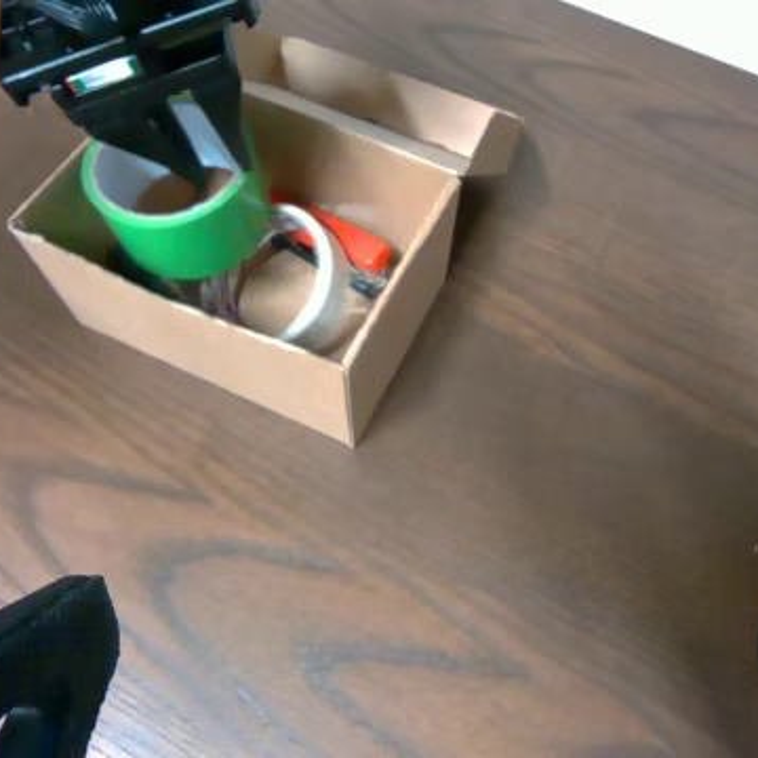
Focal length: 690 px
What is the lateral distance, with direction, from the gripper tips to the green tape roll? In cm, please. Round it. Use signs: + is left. 12
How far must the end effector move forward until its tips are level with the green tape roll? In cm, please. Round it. 25
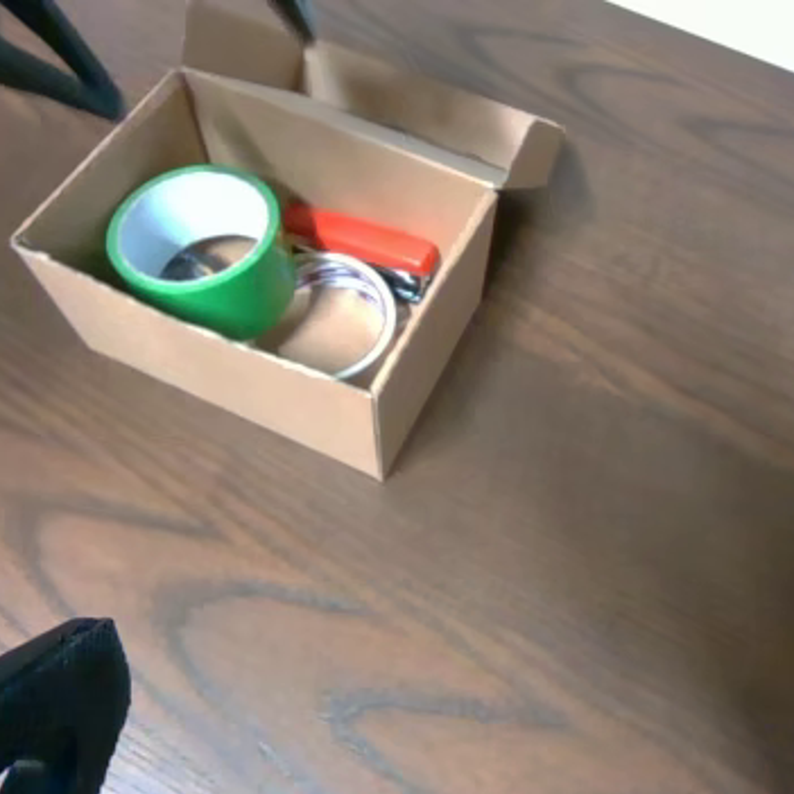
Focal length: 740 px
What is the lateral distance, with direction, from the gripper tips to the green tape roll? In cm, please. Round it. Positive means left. 15
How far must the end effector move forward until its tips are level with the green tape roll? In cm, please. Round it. 34
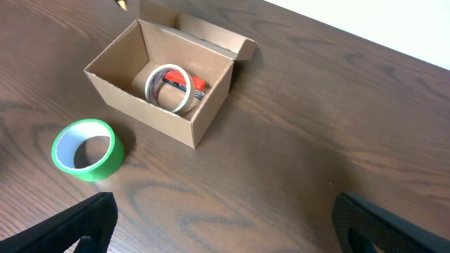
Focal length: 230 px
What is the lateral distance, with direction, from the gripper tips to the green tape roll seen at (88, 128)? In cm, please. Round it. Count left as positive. 22
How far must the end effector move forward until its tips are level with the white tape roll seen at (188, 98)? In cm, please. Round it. 30
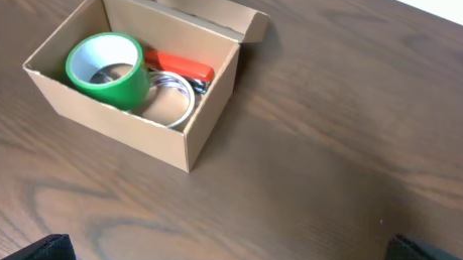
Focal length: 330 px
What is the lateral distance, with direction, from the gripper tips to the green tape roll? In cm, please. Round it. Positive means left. 15
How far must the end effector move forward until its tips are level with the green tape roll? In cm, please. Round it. 34
